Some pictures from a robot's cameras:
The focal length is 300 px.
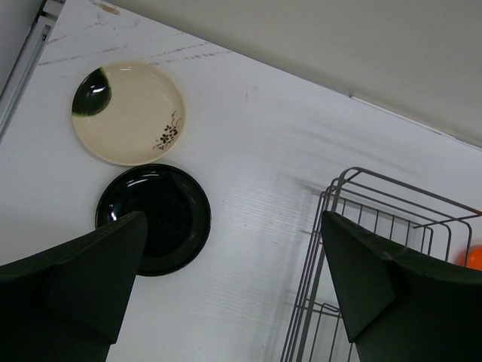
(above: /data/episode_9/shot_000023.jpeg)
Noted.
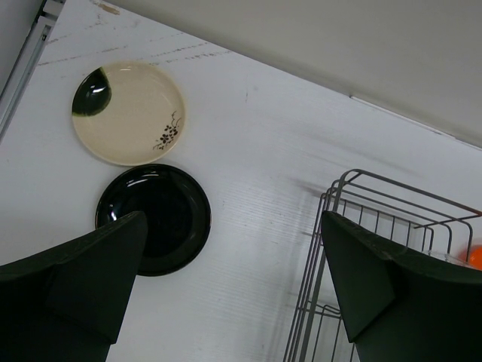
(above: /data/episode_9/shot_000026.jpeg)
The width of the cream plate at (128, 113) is 15 cm.
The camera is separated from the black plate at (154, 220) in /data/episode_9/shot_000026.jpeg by 40 cm.
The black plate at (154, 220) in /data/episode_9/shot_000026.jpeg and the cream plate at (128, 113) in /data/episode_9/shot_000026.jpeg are 16 cm apart.
